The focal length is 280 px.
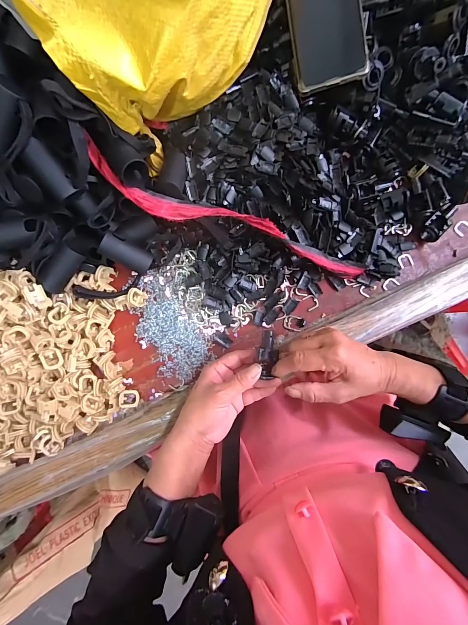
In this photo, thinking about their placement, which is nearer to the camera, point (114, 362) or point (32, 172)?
point (32, 172)

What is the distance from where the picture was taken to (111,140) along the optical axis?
284 millimetres

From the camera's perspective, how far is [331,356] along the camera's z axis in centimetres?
27.2

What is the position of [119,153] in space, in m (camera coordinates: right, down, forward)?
(-0.118, -0.163, 0.292)

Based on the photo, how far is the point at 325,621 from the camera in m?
0.16

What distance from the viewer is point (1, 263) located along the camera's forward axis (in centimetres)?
32.4

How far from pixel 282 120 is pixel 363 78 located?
0.341 ft

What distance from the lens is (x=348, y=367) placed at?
0.28 metres

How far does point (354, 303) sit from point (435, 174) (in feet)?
0.63

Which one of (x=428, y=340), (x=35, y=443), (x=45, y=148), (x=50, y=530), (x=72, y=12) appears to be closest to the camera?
(x=72, y=12)

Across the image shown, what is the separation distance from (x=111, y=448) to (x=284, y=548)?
0.24m

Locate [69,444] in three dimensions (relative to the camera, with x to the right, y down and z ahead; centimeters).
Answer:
(-21.3, 17.0, 36.7)

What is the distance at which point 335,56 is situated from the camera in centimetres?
49.0

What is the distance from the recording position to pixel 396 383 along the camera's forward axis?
11.33 inches

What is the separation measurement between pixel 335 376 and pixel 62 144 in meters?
0.36

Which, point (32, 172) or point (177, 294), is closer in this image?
point (32, 172)

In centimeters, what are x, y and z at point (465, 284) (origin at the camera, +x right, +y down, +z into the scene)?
(29.2, -3.5, 35.8)

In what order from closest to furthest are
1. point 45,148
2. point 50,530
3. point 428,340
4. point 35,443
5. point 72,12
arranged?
point 72,12 → point 45,148 → point 35,443 → point 428,340 → point 50,530

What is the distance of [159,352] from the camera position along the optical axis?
0.38m

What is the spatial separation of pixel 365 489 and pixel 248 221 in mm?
289

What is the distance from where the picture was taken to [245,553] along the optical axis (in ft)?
0.71

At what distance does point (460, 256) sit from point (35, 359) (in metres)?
0.55

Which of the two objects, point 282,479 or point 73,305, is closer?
point 282,479
